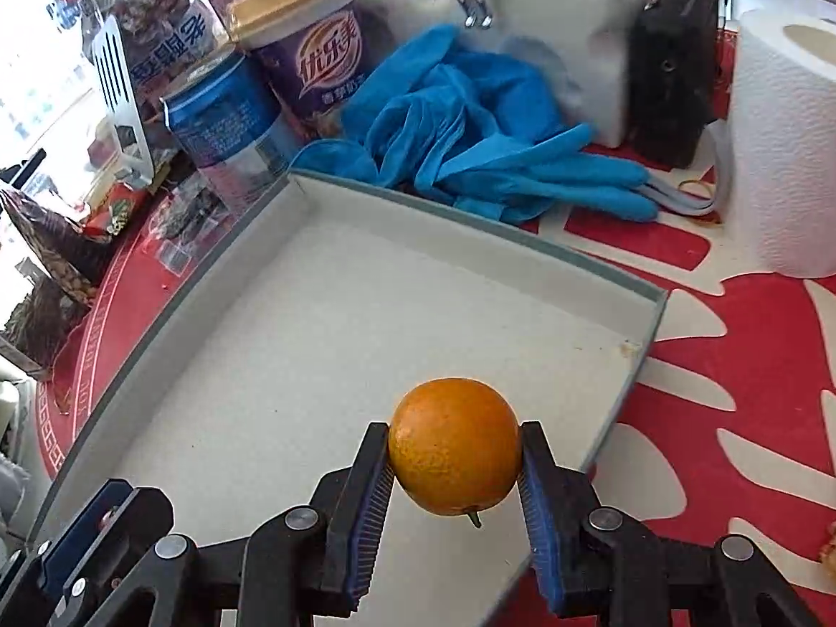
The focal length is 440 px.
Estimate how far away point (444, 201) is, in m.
0.212
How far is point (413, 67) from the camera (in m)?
0.209
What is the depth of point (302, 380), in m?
0.189
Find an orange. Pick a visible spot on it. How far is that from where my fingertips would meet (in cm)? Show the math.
Where the fingertips would meet: at (458, 443), depth ≈ 12.9 cm
Orange: at (454, 456), depth ≈ 9.7 cm
Forward = object depth - fingertip depth = 9.7 - 12.9 = -3.2 cm
Right of the fingertips ≈ -0.1 cm
Down from the fingertips ≈ -0.6 cm
Straight-line distance = sqrt(forward^2 + right^2 + down^2) = sqrt((-3.2)^2 + (-0.1)^2 + (-0.6)^2) = 3.3 cm
